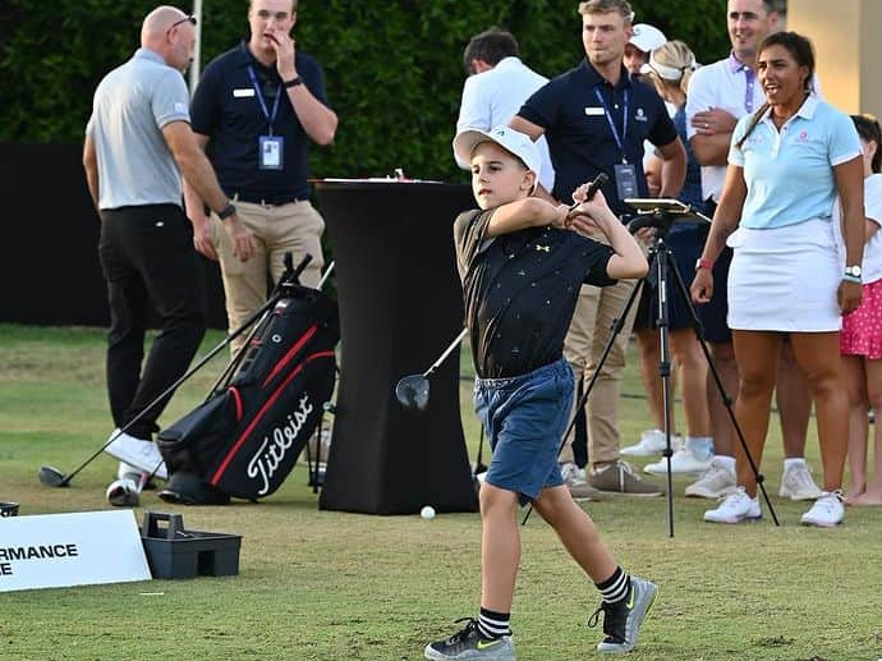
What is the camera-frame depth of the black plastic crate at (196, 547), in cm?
1504.2
